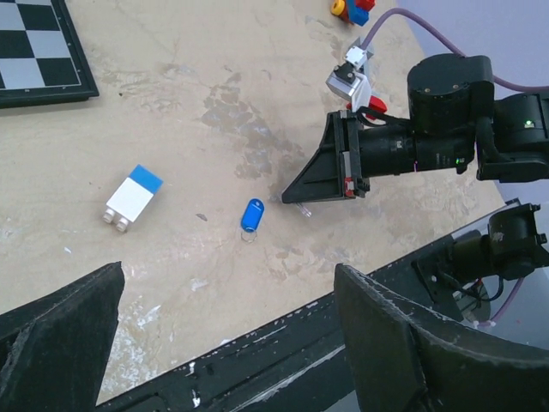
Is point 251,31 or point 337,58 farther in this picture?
point 337,58

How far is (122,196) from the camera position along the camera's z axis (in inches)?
14.00

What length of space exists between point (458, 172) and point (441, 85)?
4.76 inches

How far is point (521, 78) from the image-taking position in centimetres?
76.1

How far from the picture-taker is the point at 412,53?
83.5 centimetres

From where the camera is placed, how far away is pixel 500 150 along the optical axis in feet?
1.205

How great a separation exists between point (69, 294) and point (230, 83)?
47.2cm

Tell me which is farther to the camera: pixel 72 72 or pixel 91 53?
pixel 91 53

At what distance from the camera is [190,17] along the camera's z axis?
533 millimetres

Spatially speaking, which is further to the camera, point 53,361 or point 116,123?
point 116,123

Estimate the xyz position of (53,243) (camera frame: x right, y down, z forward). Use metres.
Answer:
(-0.212, 0.036, 0.337)

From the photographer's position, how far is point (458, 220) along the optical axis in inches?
27.30

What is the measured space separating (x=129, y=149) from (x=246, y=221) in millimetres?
161

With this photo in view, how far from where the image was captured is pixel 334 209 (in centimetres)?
54.4

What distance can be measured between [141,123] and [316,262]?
0.929 ft

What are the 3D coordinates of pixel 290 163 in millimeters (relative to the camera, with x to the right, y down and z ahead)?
(21, -61, 531)

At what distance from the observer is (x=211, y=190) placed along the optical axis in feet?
1.471
